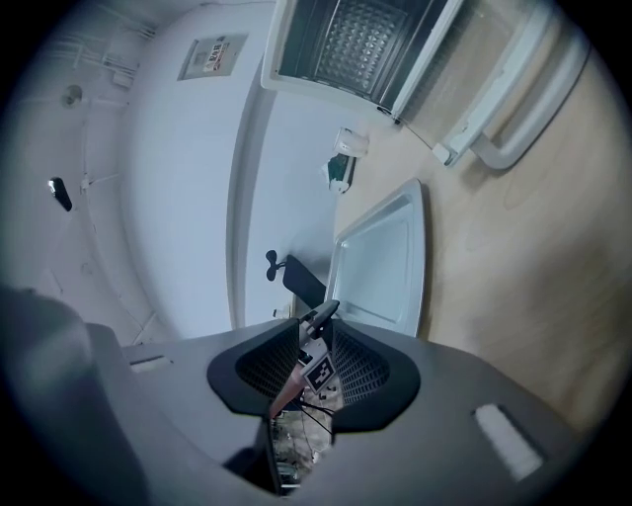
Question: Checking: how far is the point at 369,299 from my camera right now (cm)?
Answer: 23.3 cm

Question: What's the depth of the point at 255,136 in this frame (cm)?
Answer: 95.1 cm

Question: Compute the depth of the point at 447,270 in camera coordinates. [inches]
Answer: 4.5 in

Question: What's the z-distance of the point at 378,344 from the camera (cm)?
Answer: 6.8 cm

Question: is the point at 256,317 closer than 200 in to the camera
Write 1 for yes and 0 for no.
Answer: 1

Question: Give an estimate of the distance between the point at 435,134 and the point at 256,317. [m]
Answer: 2.307 m

